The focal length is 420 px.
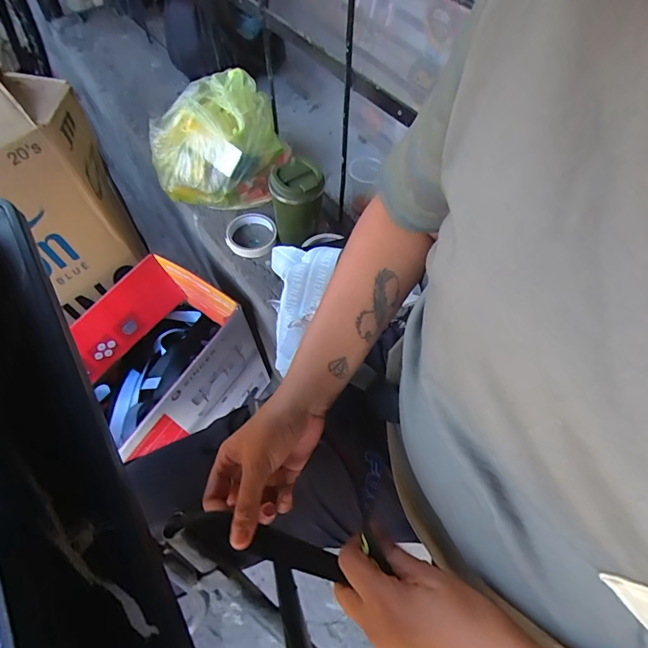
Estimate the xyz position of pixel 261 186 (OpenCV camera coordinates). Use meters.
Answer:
(-0.115, -0.253, 0.768)

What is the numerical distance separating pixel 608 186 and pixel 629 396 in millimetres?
78

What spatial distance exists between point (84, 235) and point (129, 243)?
0.089m

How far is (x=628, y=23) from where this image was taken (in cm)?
14.5

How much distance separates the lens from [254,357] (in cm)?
87.3

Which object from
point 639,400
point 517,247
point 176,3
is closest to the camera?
point 639,400

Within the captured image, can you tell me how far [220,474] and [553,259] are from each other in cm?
30.1

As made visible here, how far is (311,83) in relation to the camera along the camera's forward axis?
97.1 centimetres

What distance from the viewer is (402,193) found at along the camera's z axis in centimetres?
31.4

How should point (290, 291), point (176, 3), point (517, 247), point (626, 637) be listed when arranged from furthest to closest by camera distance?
point (176, 3)
point (290, 291)
point (626, 637)
point (517, 247)

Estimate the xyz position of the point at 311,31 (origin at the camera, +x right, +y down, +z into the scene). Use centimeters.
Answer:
(-2.6, -62.7, 89.6)

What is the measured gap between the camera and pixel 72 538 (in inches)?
8.41

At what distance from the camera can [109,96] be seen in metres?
0.959

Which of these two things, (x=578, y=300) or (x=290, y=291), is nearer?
(x=578, y=300)

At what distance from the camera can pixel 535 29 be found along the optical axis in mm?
169

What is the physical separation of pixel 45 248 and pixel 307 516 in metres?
0.607

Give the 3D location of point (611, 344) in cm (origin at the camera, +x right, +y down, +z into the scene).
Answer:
(10.9, 0.8, 15.8)

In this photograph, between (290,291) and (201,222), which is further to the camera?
(201,222)

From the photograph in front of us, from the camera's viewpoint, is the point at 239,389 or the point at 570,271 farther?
the point at 239,389

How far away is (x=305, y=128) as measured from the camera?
921mm

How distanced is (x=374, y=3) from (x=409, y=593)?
88.4 cm

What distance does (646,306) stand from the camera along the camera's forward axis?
0.151m

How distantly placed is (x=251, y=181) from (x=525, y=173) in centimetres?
64.8
